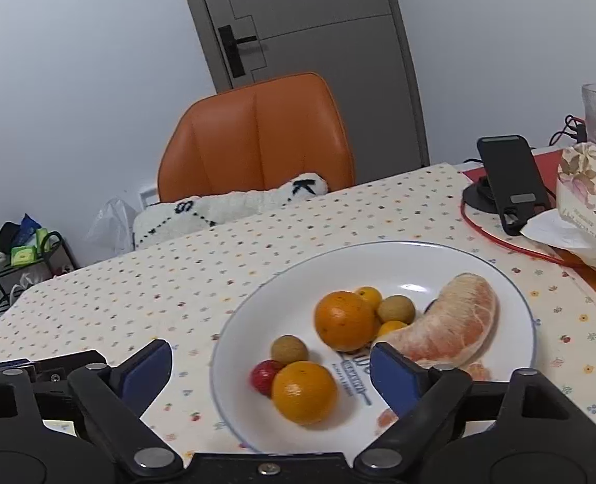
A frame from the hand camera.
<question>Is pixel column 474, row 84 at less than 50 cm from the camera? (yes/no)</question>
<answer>No.</answer>
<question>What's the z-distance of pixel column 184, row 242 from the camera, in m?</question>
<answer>0.523 m.</answer>
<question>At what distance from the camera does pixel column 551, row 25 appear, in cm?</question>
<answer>67.3 cm.</answer>
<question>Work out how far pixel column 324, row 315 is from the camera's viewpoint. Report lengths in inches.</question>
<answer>10.0 in.</answer>
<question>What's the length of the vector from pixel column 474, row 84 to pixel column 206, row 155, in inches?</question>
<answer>37.1 in.</answer>
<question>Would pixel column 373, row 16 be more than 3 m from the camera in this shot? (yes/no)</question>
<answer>No.</answer>
